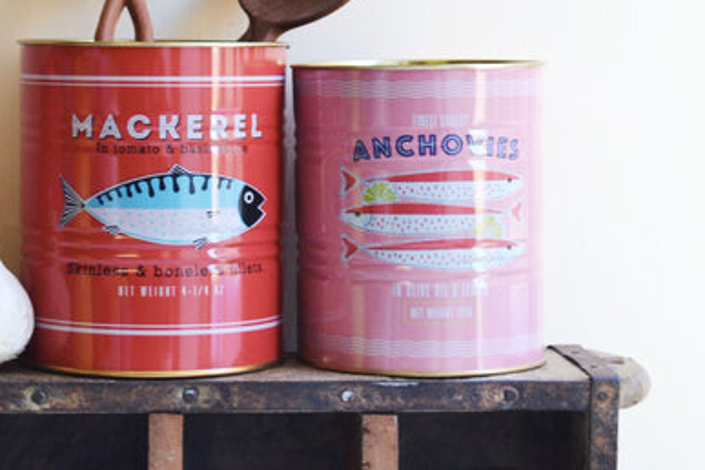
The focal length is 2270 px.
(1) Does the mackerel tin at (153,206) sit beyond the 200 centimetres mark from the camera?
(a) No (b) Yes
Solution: (a)
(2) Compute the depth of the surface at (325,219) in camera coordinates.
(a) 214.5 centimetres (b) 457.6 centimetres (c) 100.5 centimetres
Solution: (c)
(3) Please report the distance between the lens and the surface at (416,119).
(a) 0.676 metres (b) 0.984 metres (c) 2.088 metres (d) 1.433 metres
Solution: (b)
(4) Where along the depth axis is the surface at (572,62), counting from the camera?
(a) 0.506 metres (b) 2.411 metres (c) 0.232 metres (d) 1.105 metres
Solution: (d)
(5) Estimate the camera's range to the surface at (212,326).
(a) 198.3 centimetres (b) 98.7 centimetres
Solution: (b)
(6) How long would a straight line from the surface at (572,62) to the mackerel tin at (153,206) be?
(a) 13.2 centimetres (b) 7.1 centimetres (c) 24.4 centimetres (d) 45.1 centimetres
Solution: (c)
